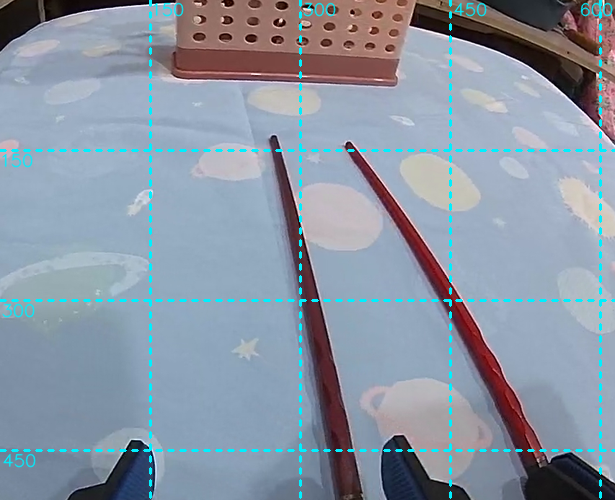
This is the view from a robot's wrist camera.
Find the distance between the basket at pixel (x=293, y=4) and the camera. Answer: 291 mm.
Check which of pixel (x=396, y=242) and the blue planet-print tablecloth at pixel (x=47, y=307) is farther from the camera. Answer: Pixel (x=396, y=242).
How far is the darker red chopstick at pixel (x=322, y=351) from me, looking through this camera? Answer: 163 mm.
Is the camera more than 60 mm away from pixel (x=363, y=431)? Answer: Yep.
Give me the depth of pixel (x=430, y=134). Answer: 307 mm.
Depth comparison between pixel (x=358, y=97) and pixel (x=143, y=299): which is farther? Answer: Pixel (x=358, y=97).
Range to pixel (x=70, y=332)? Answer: 152 mm.
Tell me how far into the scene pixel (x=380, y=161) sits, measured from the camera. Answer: 267 mm.
